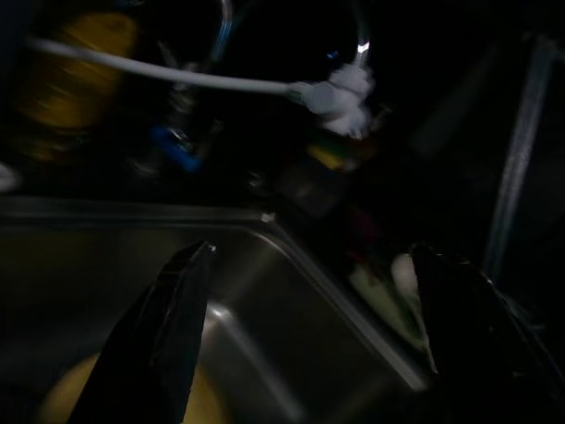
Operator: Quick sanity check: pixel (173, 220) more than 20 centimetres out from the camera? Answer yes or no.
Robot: Yes.
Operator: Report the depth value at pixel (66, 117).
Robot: Approximately 37.8 centimetres.
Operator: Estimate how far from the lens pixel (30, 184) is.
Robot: Approximately 34.5 centimetres.
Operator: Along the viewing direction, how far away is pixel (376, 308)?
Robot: Approximately 61.8 centimetres.
